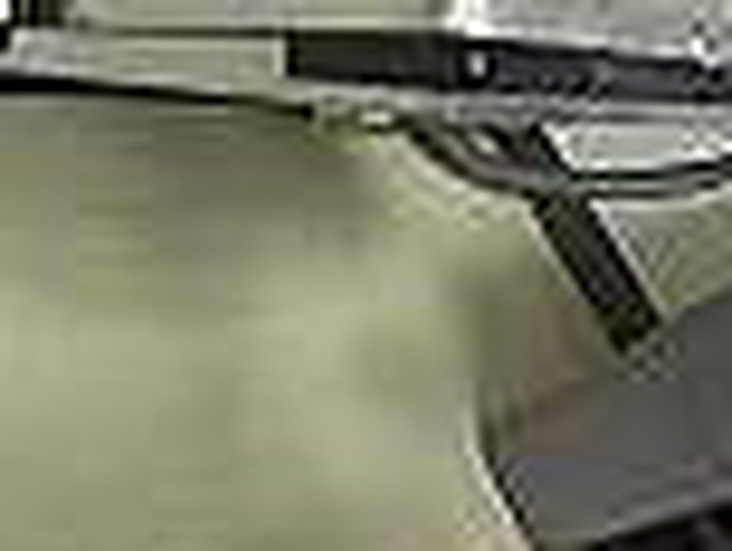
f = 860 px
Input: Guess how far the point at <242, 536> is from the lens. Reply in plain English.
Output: 99.0cm or so.
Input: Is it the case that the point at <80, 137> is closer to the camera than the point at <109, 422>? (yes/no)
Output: No.
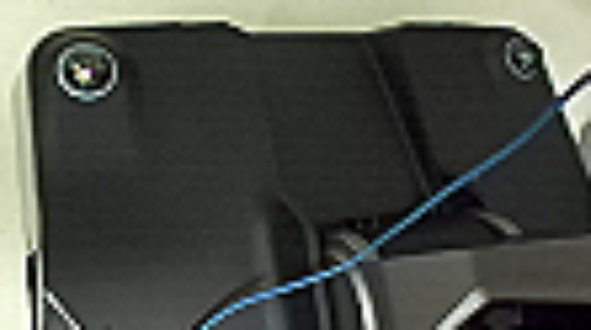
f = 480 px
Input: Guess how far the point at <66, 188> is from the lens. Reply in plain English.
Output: 40.1cm or so.
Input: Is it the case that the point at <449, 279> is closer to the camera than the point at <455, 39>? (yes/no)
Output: Yes.
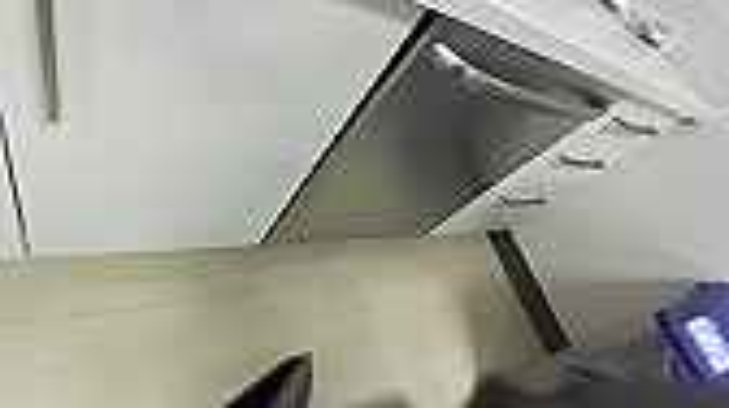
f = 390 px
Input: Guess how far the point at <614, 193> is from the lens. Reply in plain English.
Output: 135.2cm or so.
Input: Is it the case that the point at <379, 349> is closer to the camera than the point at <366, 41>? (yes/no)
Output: No.
